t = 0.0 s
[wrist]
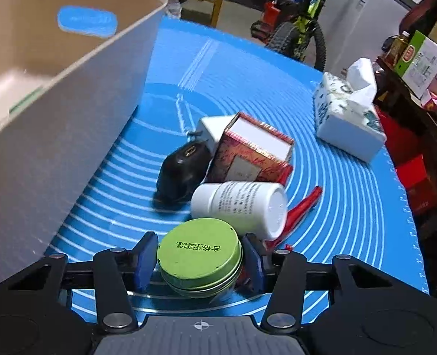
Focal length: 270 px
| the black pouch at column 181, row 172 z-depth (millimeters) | 194 |
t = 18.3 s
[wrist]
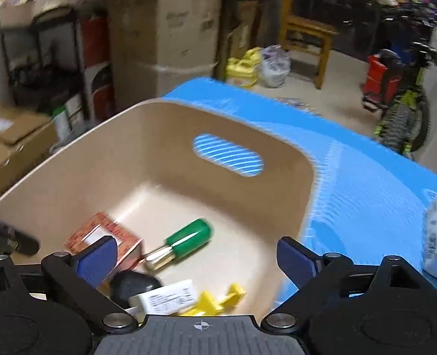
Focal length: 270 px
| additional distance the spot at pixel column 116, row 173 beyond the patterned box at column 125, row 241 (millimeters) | 48 |
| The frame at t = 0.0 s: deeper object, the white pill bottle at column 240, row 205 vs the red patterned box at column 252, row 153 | red patterned box |
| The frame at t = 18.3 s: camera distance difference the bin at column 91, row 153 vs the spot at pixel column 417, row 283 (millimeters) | 182 |
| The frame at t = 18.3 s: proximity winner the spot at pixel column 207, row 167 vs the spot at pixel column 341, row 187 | spot at pixel column 207, row 167 |
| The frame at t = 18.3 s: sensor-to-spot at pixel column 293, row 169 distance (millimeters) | 265 |
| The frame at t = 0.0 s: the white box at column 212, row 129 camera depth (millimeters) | 261 |
